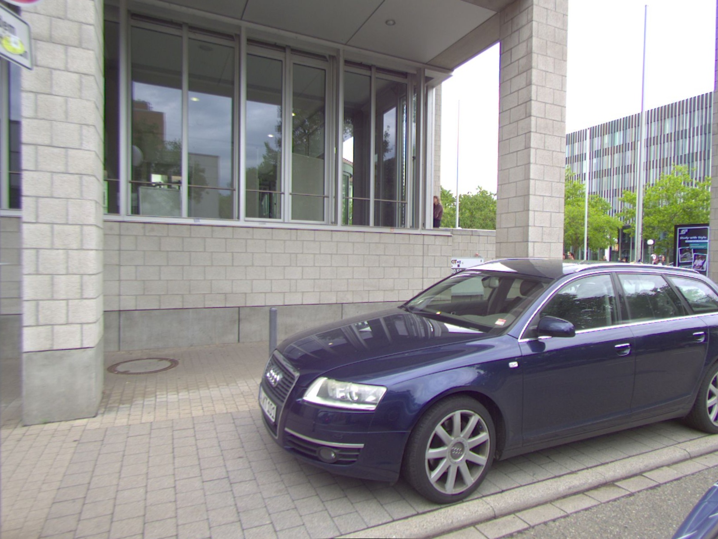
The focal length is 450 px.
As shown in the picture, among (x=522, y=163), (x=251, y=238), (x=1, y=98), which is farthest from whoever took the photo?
(x=251, y=238)

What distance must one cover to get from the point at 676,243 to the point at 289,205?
13.1 meters

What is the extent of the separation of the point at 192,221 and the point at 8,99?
4.62m

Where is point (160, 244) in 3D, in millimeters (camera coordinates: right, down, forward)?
(-2819, -345, 6402)

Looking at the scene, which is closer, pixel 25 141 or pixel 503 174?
pixel 25 141

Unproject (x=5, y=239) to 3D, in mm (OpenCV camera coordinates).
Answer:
(-1606, -131, 2066)

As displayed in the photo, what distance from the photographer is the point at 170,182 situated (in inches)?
267

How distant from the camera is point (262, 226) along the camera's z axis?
22.8 ft

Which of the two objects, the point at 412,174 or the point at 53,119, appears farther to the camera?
the point at 412,174

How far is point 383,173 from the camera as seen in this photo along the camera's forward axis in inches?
457

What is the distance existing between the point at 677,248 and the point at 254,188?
1374cm

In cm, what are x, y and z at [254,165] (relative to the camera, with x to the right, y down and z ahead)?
(-189, -181, 812)

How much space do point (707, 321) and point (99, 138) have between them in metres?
5.73

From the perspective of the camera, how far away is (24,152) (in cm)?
360

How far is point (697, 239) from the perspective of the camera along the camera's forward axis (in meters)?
13.8

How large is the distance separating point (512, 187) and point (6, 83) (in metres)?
5.49

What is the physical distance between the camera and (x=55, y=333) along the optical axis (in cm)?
371

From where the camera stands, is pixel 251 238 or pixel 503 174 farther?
pixel 251 238

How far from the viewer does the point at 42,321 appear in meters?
3.67

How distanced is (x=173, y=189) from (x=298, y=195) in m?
2.22

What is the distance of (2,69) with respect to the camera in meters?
1.99

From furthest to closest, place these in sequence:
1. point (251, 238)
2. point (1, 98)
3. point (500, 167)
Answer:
point (251, 238) > point (500, 167) > point (1, 98)

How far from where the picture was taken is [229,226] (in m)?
6.75
